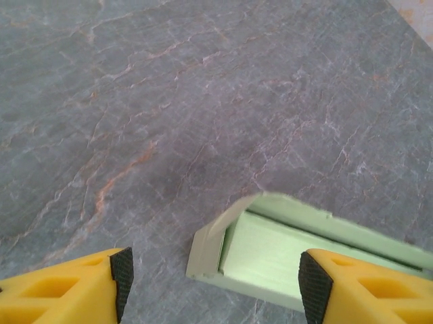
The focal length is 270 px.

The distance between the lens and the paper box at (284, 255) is 16 centimetres.
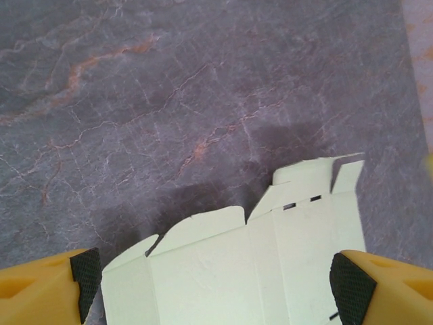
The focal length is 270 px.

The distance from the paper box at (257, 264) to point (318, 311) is 12 centimetres.
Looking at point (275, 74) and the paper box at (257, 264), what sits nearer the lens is the paper box at (257, 264).
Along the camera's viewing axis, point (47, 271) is 7 centimetres out.
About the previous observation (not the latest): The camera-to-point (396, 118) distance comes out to 40 centimetres.
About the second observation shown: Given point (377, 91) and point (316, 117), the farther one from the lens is point (377, 91).
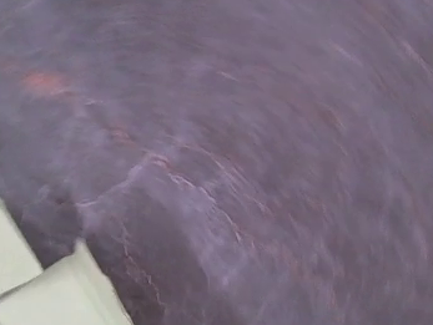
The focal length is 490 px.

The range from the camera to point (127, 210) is 24 centimetres.
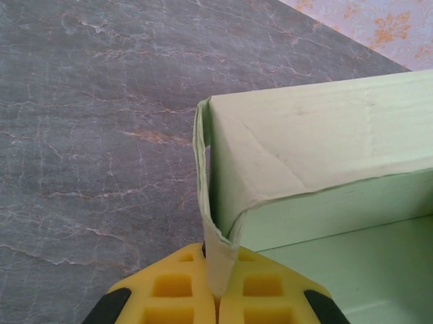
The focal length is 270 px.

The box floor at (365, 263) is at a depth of 14 centimetres.
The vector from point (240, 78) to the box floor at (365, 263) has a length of 22 centimetres.
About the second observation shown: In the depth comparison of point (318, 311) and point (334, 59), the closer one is point (318, 311).
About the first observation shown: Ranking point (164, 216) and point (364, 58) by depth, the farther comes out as point (364, 58).
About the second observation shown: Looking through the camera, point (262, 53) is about 30 centimetres away.
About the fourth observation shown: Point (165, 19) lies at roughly 29 centimetres from the camera.
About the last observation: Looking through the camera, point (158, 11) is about 29 centimetres away.
